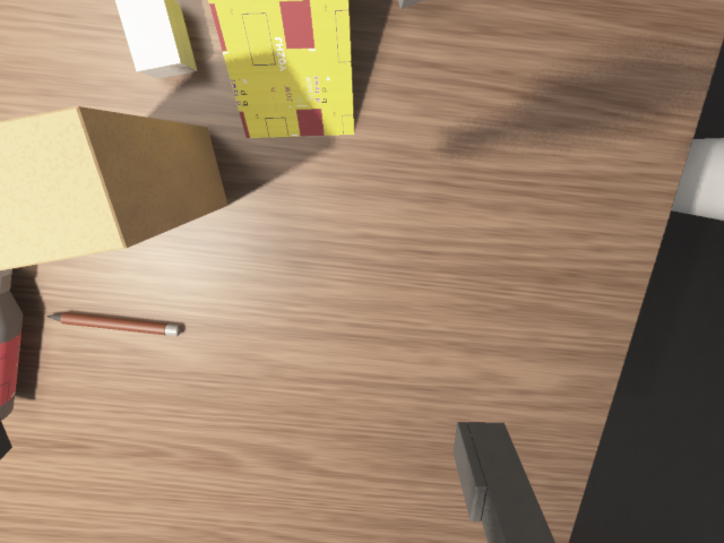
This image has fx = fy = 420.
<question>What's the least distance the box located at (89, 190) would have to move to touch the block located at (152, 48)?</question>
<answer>35 mm.</answer>
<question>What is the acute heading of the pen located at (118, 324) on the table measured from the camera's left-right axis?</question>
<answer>7 degrees.</answer>
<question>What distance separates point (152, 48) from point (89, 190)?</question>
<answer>134 mm.</answer>
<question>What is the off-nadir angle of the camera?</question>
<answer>16 degrees.</answer>
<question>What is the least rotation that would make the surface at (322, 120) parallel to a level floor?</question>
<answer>35 degrees.</answer>
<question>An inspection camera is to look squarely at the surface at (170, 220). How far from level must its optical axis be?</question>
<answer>0 degrees.</answer>
